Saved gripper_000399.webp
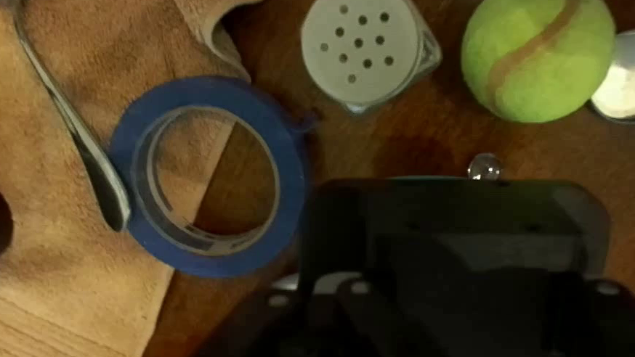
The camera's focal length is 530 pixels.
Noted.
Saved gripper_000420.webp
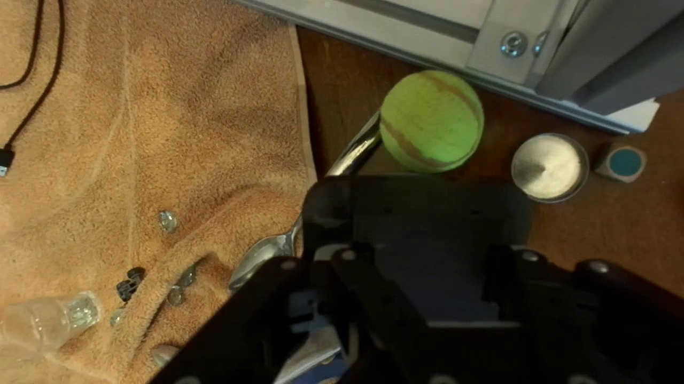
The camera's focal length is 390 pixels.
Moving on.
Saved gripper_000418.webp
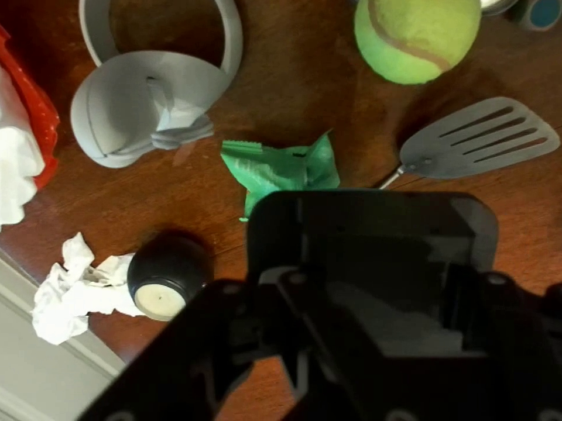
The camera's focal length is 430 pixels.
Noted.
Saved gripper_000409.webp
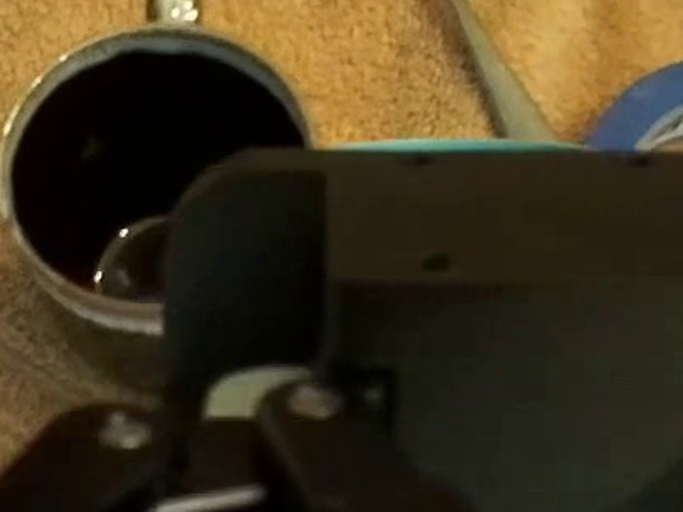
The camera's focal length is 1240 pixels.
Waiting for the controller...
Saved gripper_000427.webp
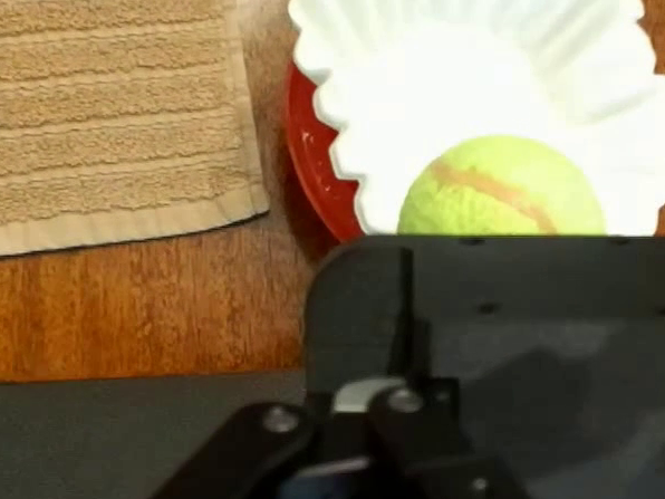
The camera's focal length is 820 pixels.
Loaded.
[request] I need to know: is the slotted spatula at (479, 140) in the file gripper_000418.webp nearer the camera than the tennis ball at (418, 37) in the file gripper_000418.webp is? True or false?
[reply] False
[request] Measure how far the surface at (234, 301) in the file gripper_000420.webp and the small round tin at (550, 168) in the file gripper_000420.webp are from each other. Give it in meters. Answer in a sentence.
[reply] The distance from the surface at (234, 301) in the file gripper_000420.webp to the small round tin at (550, 168) in the file gripper_000420.webp is 0.227 m.
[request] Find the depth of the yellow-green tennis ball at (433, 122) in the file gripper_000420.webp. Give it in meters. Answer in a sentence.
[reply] From the lens, the yellow-green tennis ball at (433, 122) in the file gripper_000420.webp is about 0.200 m away.
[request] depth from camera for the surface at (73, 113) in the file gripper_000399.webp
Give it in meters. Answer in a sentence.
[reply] The camera is separated from the surface at (73, 113) in the file gripper_000399.webp by 0.297 m.
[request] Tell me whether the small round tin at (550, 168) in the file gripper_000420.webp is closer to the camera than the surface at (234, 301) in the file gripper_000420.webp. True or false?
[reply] False
